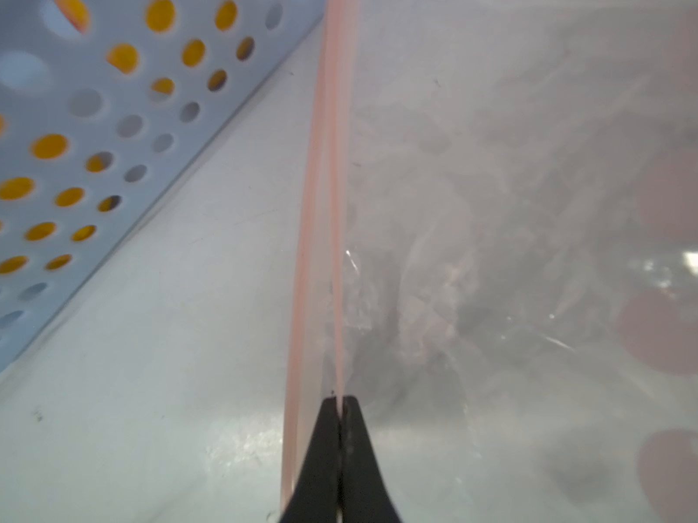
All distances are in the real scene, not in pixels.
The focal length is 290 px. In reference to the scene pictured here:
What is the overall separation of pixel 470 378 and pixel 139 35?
151 mm

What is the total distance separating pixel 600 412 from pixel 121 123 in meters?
0.192

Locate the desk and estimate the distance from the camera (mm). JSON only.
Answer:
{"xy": [132, 362], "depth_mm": 128}

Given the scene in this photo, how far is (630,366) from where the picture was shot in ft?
0.376

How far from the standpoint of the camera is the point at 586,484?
0.384 ft

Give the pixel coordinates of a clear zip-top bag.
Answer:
[518, 227]

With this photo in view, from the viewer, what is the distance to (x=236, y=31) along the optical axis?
3.74 inches

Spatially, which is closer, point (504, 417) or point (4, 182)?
point (4, 182)

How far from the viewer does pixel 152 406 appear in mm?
128

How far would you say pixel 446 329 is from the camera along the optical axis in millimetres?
118

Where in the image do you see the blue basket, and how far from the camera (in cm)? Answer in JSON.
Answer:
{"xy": [110, 90], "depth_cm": 7.9}

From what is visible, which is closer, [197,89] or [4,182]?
[4,182]

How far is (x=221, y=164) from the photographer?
0.122 meters

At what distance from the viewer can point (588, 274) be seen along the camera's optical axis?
115mm

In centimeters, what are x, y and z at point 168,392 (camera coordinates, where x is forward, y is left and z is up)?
(12.7, 8.0, -5.4)

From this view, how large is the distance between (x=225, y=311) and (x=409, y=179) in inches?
3.64

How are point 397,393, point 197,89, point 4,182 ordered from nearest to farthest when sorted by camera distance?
point 4,182
point 197,89
point 397,393

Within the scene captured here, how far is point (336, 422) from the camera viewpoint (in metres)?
0.081

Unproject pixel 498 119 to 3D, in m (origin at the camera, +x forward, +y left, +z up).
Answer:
(0.115, -0.058, 0.052)

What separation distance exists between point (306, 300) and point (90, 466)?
123mm
